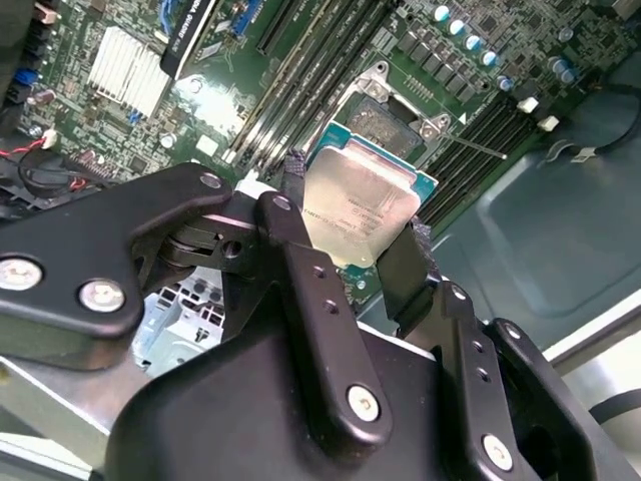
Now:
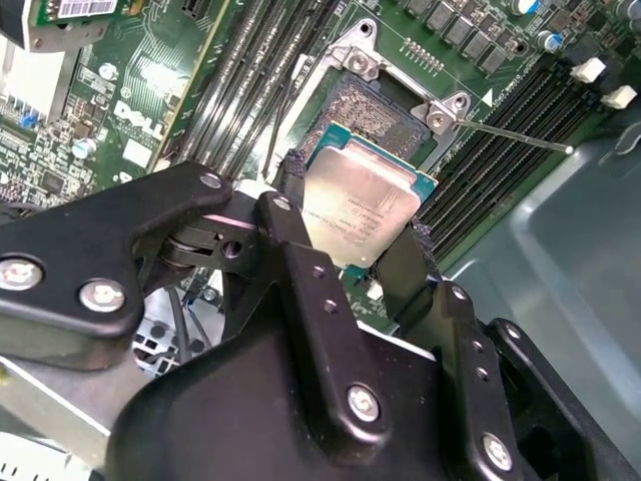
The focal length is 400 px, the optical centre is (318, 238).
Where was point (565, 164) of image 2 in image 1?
[515, 167]
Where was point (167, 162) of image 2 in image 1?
[233, 153]
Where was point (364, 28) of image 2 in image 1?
[379, 67]
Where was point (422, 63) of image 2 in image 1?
[418, 93]
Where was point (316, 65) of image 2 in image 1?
[345, 90]
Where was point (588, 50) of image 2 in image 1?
[528, 91]
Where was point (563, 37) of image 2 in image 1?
[513, 81]
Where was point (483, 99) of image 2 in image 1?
[459, 119]
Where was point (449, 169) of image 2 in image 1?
[434, 167]
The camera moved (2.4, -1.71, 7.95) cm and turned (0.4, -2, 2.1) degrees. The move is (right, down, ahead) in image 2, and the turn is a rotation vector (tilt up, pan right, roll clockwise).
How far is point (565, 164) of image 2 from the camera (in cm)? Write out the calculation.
In image 1: (515, 167)
Lens distortion: small
Corrected for the turn = (515, 167) rotated by (-0.4, 2, -2.1) degrees = (530, 161)
Parallax in x = 530 - 565 = -35 px
Pixels from centre = 530 - 318 = 212 px
Depth = (focal length * move right - pixels from centre * move ahead) / parallax = (400 * 2.4 - 212 * 7.95) / (-35) = (960 - 1685.4) / (-35) = -725.4 / (-35) = 20.7 cm
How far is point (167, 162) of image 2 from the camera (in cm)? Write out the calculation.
In image 1: (233, 153)
Lens distortion: small
Corrected for the turn = (233, 153) rotated by (-0.4, 2, -2.1) degrees = (245, 159)
Parallax in x = 245 - 167 = 78 px
Pixels from centre = 245 - 318 = -73 px
Depth = (focal length * move right - pixels from centre * move ahead) / parallax = (400 * 2.4 - (-73) * 7.95) / 78 = (960 - (-580.35)) / 78 = 1540.35 / 78 = 19.7 cm
